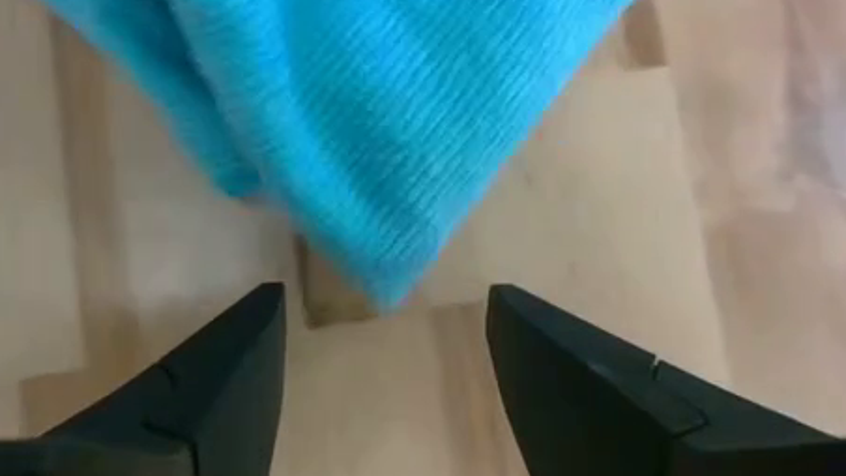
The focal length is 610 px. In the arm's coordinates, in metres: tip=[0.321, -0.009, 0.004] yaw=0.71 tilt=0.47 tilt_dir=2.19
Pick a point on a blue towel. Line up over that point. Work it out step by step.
Blue towel: pixel (354, 17)
Spot straight below the gripper: (399, 309)
Offset right in the image ≈ -0.009 m
Offset up in the image ≈ 0.049 m
Image right, in the arm's axes = (cos(yaw), sin(yaw)) = (cos(0.71), sin(0.71)) = (0.758, 0.652)
Image up, in the arm's axes = (-sin(yaw), cos(yaw)) = (-0.652, 0.758)
Move = offset right × image right + offset up × image up = -0.009 × (0.758, 0.652) + 0.049 × (-0.652, 0.758) = (-0.039, 0.031) m
New position = tip + move = (0.321, -0.009) + (-0.039, 0.031) = (0.282, 0.022) m
Distance to move = √((-0.039)² + 0.031²) = 0.050 m
Lined up before the move (within 0.02 m)? 0.050 ≥ 0.02, so no
